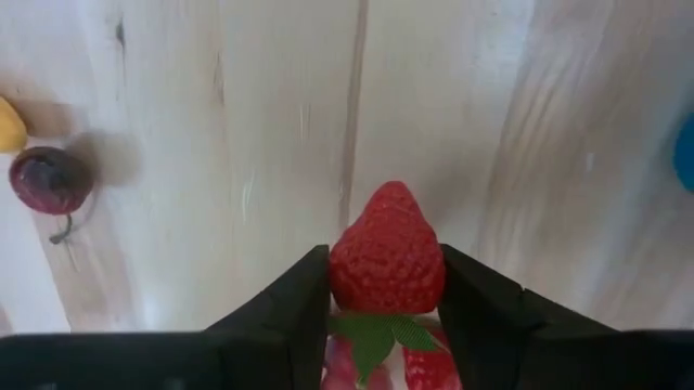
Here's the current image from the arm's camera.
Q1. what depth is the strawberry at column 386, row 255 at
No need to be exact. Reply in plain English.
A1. About 8 centimetres.

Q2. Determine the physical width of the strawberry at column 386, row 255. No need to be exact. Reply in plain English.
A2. Probably around 3 centimetres.

